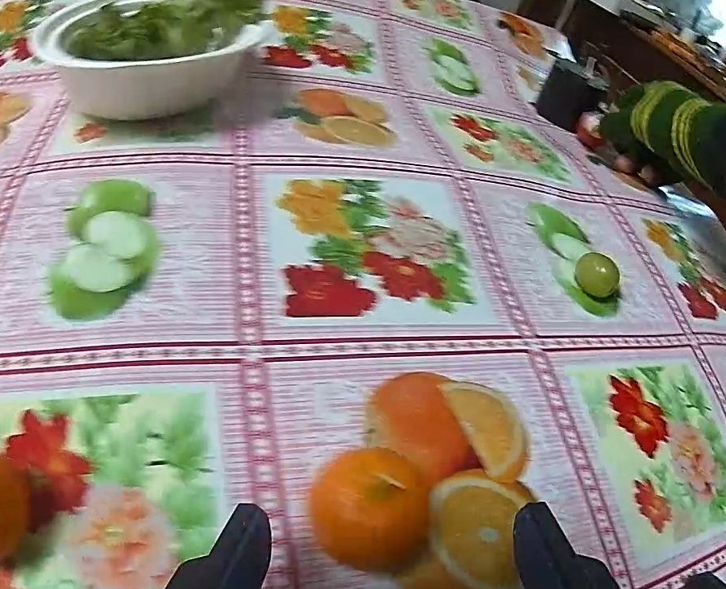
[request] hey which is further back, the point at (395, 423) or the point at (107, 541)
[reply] the point at (395, 423)
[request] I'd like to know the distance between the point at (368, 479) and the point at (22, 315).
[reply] 6.2 inches
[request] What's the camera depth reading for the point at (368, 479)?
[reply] 5.4 inches
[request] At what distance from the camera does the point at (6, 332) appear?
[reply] 6.6 inches
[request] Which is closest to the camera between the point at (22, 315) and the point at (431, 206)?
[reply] the point at (22, 315)
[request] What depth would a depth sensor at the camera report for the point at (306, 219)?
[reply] 9.7 inches
